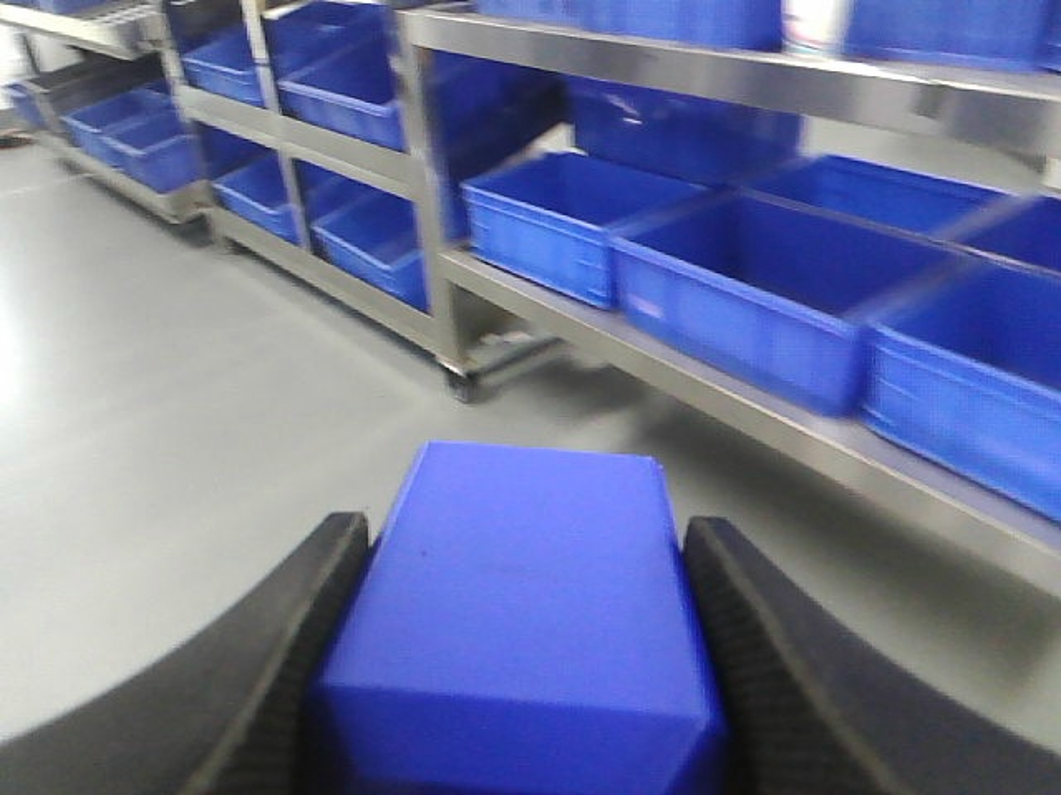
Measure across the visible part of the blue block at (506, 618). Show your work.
Real size ≈ 4.4 cm
Opposite edges: (345, 618), (695, 618)
Size in pixels = 695 − 345 = 350 px
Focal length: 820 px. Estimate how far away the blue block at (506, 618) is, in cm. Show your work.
Depth = focal length × real size ÷ size in pixels = 820 × 4.4 ÷ 350 = 10.3 cm
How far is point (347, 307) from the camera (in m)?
2.464
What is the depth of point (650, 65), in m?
1.108
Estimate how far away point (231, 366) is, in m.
2.211
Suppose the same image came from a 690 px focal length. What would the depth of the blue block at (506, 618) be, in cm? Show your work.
Depth = focal length × real size ÷ size in pixels = 690 × 4.4 ÷ 350 = 8.7 cm
